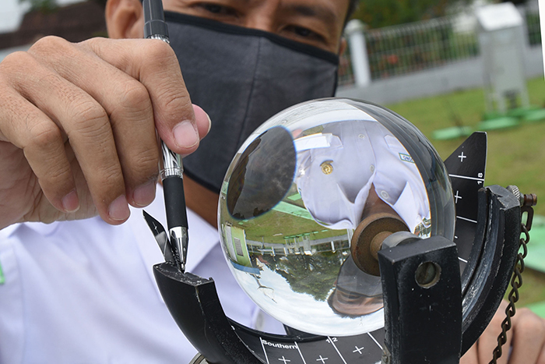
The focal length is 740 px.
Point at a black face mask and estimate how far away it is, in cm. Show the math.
Position in the image: (241, 83)
Edge pixels: (184, 158), (296, 41)
Apparent size = √((296 − 184)² + (158 − 41)²) = 162 px
Real size ≈ 12.7 cm
Depth = focal length × real size / apparent size = 740 × 12.7 / 162 = 58.0 cm
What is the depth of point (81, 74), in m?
0.373
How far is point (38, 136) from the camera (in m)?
0.361
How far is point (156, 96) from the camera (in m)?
0.368
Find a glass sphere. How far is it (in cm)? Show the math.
Position in the image: (328, 210)
Edge pixels: (260, 306), (395, 114)
Apparent size = √((395 − 260)² + (306 − 114)²) = 235 px
Real size ≈ 10.0 cm
Depth = focal length × real size / apparent size = 740 × 10.0 / 235 = 31.5 cm
